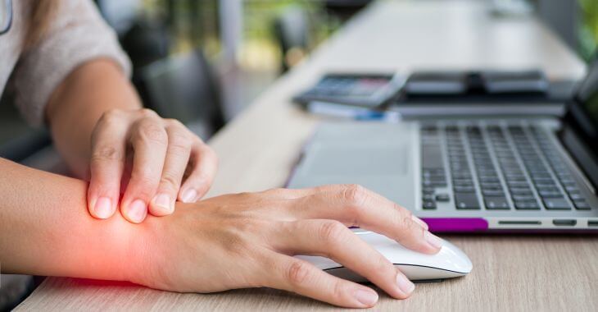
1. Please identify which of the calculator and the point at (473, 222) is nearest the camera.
point at (473, 222)
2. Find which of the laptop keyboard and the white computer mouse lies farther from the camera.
laptop keyboard
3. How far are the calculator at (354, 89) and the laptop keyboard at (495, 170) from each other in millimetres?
357
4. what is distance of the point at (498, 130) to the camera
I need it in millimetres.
872
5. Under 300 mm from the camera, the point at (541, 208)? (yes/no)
No
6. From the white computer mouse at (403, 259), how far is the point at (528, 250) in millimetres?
99
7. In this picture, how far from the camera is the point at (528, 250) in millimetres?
658
